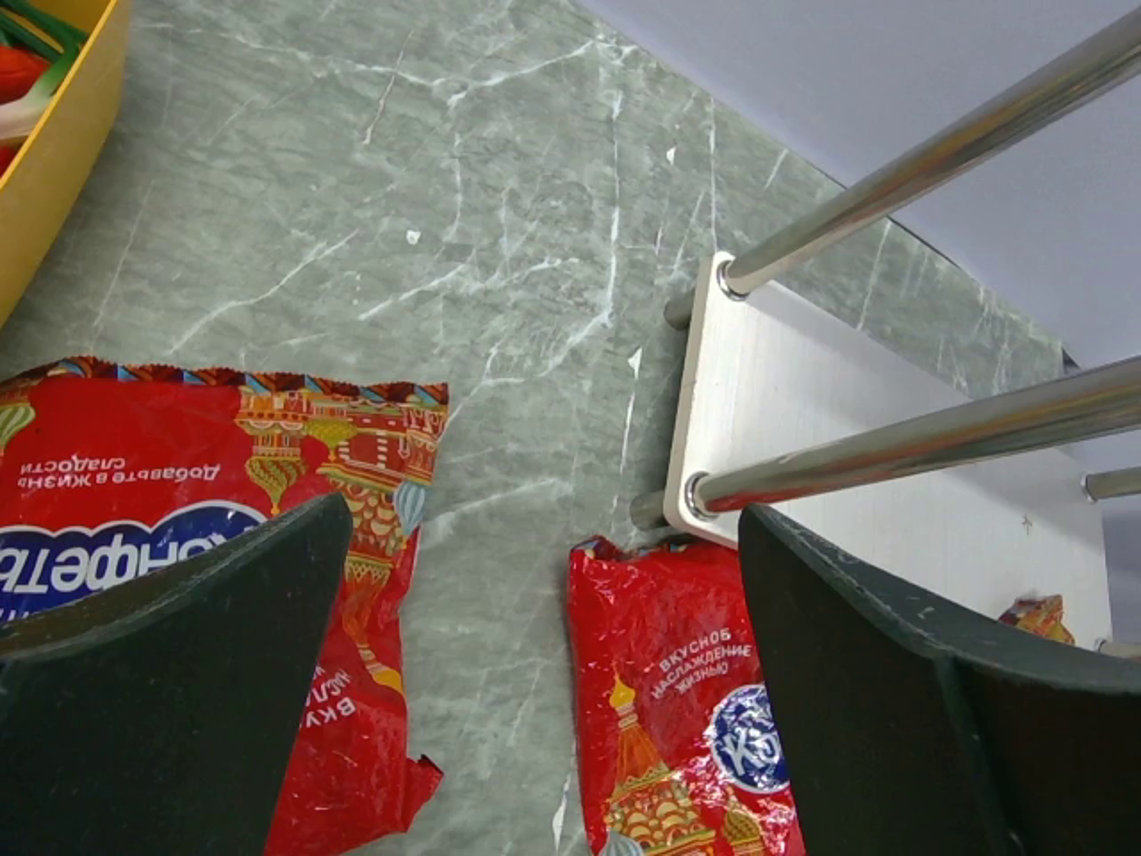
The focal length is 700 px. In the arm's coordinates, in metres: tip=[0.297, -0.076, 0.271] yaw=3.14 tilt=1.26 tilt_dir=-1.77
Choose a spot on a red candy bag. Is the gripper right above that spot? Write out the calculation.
Red candy bag: pixel (683, 774)
Going straight down, the gripper lands at: (298, 598)
Offset right in the image ≈ 0.222 m
Offset up in the image ≈ -0.093 m
Image right, in the arm's axes = (cos(yaw), sin(yaw)) = (cos(3.14), sin(3.14)) = (-1.000, 0.002)
Image up, in the arm's axes = (-sin(yaw), cos(yaw)) = (-0.002, -1.000)
Move = offset right * image right + offset up * image up = 0.222 * (-1.000, 0.002) + (-0.093) * (-0.002, -1.000) = (-0.222, 0.093) m
Goal = tip + move = (0.297, -0.076) + (-0.222, 0.093) = (0.075, 0.017) m
Length of the move = sqrt((-0.222)^2 + 0.093^2) = 0.241 m
Lined up (within 0.02 m)? 0.241 >= 0.02, so no
